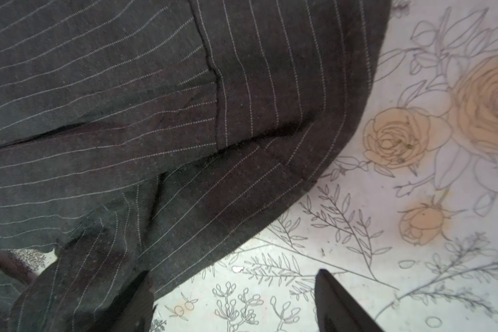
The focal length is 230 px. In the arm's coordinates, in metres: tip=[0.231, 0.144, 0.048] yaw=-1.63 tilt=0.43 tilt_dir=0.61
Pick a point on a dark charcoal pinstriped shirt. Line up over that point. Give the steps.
Dark charcoal pinstriped shirt: pixel (138, 93)
Where the gripper would land: (250, 238)
Gap right in the picture ≈ -0.061 m
Gap up in the picture ≈ 0.076 m
Picture right, in the arm's axes = (cos(yaw), sin(yaw)) = (cos(-1.63), sin(-1.63)) = (-0.059, -0.998)
Picture up, in the arm's axes = (-sin(yaw), cos(yaw)) = (0.998, -0.059)
Move = gap right × picture right + gap up × picture up = -0.061 × (-0.059, -0.998) + 0.076 × (0.998, -0.059) = (0.079, 0.056) m
Target = tip + move = (0.231, 0.144) + (0.079, 0.056) = (0.310, 0.200) m
Distance to move = √(0.079² + 0.056²) = 0.097 m
Lined up already (within 0.02 m)? 0.097 ≥ 0.02, so no
